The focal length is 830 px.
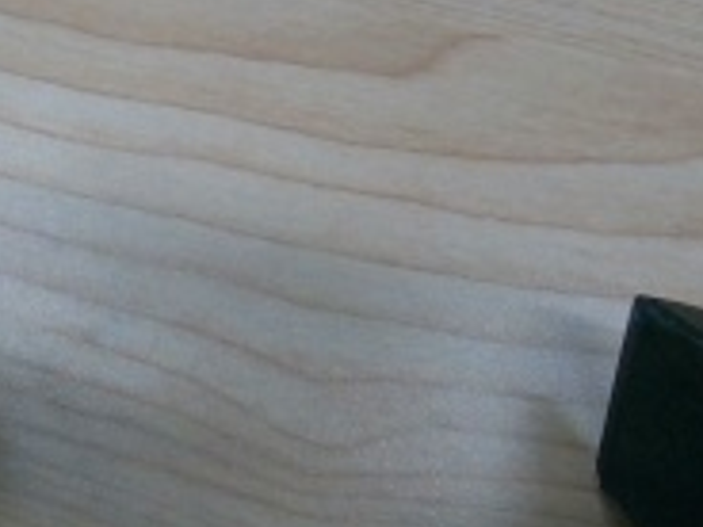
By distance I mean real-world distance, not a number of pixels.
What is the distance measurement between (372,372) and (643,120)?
0.062 m

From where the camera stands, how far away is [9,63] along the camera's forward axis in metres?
0.127

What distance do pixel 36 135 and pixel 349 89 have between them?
0.049m

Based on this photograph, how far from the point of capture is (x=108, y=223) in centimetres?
11.6

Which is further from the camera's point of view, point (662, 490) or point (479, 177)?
point (479, 177)

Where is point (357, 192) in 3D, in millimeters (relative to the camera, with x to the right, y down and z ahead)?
(0, -10, 125)

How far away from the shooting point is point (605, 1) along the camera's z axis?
153mm

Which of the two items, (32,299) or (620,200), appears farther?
(620,200)

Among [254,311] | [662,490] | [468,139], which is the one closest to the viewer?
[662,490]

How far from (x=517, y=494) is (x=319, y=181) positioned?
5.1cm

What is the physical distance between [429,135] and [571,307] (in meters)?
0.033

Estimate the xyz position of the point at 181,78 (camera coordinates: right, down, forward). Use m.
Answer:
(-0.027, -0.029, 0.131)

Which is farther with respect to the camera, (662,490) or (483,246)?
(483,246)

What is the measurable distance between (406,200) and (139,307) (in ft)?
0.139

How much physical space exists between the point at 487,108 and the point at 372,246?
0.032 m

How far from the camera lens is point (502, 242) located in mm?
125

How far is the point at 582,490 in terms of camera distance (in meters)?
0.109

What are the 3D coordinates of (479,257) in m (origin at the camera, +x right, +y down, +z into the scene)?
(0.017, -0.001, 0.123)

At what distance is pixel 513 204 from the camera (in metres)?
0.129

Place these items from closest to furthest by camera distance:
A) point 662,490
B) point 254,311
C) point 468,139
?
1. point 662,490
2. point 254,311
3. point 468,139

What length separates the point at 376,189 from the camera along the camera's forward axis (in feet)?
0.414

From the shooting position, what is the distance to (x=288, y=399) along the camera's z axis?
0.352 ft

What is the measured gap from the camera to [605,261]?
4.96 inches
